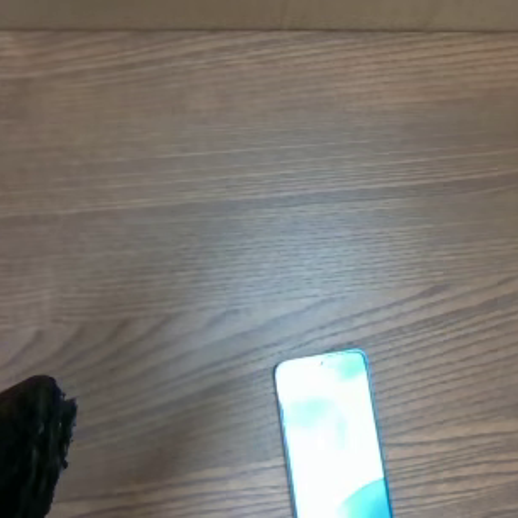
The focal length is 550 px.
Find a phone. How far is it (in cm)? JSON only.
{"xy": [321, 382], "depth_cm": 44.3}
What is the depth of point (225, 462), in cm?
42.0
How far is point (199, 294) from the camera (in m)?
0.448
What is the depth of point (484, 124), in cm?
55.0
